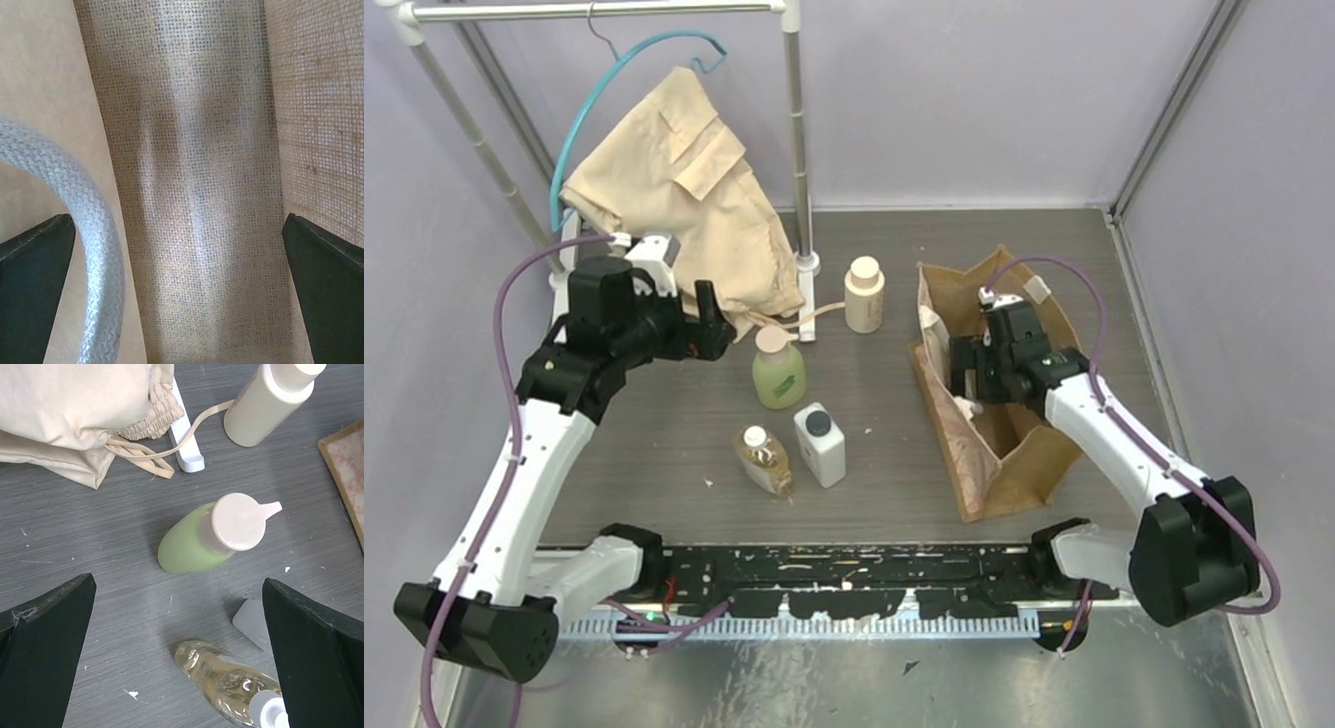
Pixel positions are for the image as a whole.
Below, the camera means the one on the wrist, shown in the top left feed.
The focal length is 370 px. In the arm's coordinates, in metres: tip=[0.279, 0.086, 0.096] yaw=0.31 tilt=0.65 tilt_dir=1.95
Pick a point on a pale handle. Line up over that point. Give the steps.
Pale handle: pixel (30, 152)
Spot straight below the gripper: (186, 177)
Offset right in the image ≈ -0.047 m
Offset up in the image ≈ 0.033 m
Image right, in the arm's axes = (cos(yaw), sin(yaw)) = (cos(0.31), sin(0.31)) = (0.952, 0.305)
Image up, in the arm's axes = (-sin(yaw), cos(yaw)) = (-0.305, 0.952)
Move = offset right · image right + offset up · image up = -0.047 · (0.952, 0.305) + 0.033 · (-0.305, 0.952) = (-0.055, 0.017) m
New position = tip + move = (0.279, 0.086) + (-0.055, 0.017) = (0.224, 0.103) m
Distance to move = √((-0.055)² + 0.017²) = 0.058 m
Lined up before moving (within 0.02 m)? 0.058 ≥ 0.02, so no
